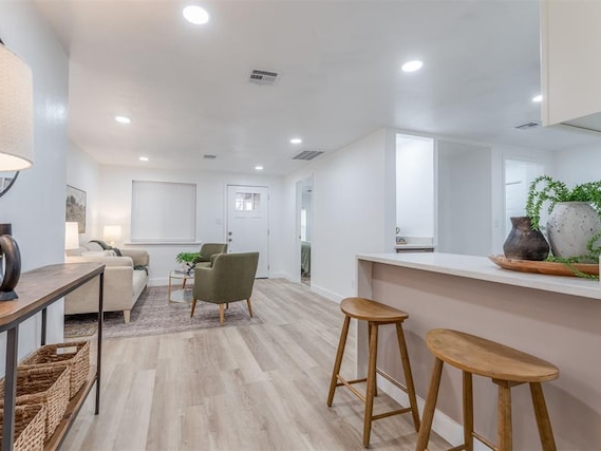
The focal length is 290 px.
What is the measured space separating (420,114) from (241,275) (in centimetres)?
266

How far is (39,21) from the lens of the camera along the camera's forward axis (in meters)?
1.62

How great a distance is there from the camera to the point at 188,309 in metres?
3.88

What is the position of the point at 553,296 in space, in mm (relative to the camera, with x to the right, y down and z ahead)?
(959, 268, 1141)

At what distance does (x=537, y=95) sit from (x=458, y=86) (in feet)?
2.77

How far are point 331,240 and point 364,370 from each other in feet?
9.13

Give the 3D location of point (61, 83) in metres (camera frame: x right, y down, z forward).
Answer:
(-1.60, -0.95, 1.91)

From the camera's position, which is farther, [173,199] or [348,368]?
[173,199]

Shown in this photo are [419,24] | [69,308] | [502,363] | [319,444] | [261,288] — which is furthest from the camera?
[261,288]

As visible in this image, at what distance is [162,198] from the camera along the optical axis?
585 cm

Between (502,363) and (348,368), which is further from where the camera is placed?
(348,368)

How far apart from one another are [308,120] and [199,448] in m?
3.02

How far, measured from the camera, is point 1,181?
1.26 m

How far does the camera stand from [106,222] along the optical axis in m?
5.37

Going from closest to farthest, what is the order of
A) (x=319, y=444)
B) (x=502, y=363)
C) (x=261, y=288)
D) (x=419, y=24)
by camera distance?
1. (x=502, y=363)
2. (x=319, y=444)
3. (x=419, y=24)
4. (x=261, y=288)

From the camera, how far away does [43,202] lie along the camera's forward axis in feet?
5.43

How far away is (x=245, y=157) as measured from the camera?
4987mm

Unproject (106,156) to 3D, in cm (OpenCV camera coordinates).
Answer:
(-328, -116, 483)

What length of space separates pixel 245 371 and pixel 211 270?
1309mm

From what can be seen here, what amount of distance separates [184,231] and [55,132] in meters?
4.37

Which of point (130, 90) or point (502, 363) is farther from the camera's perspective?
point (130, 90)

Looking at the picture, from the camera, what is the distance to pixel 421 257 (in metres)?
1.95

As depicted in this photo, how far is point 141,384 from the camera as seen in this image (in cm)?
203
